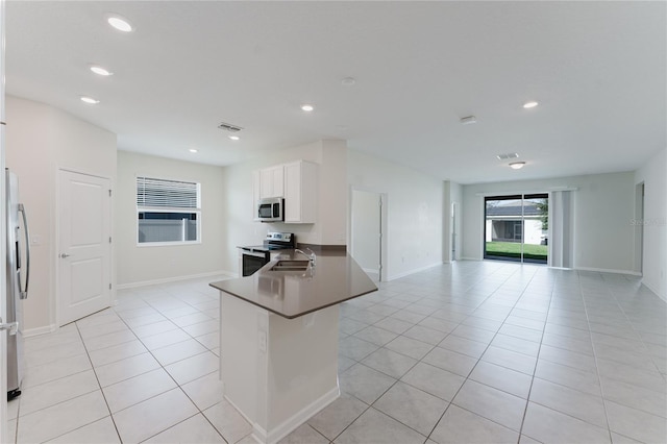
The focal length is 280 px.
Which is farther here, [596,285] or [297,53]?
[596,285]

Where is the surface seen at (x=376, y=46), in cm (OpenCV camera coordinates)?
(33, -133, 211)

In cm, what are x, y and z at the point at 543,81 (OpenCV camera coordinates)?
(197, -131, 260)

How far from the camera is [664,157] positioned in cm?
488

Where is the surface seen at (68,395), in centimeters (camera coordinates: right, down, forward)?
(-210, 137, 220)

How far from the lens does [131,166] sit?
554cm

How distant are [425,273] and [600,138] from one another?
4256mm

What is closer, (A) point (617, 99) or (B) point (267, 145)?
(A) point (617, 99)

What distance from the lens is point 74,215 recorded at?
12.4 feet

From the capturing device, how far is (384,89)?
281cm

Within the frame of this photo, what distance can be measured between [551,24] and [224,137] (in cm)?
418

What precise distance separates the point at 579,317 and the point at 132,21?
599 centimetres

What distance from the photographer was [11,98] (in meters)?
3.13

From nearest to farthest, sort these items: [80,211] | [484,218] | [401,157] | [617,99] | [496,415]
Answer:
[496,415]
[617,99]
[80,211]
[401,157]
[484,218]

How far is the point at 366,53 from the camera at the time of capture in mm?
2209

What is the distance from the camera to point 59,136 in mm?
3520

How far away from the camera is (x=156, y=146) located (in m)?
5.11

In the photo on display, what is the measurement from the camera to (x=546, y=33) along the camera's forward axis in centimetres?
194

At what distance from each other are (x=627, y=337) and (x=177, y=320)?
5.65 metres

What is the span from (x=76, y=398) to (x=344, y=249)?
345 cm

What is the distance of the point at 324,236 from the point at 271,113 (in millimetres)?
2042

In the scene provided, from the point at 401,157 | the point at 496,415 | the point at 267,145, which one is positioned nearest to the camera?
the point at 496,415
